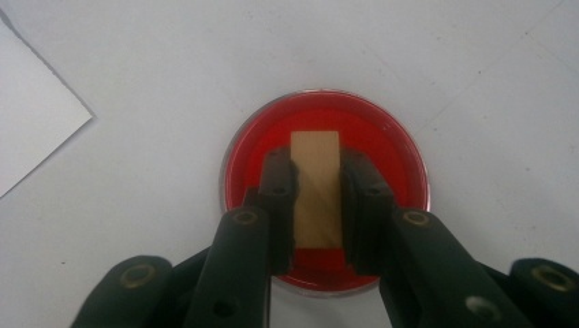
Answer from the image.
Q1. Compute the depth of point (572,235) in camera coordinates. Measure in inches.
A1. about 4.8 inches

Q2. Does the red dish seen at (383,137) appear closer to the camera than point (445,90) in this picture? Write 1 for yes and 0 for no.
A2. 1

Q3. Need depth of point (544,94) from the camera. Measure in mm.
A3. about 137 millimeters

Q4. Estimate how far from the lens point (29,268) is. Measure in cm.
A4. about 11.6 centimeters

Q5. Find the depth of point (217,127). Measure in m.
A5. about 0.131 meters

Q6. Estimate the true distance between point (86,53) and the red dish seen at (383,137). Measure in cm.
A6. about 14.2 centimeters

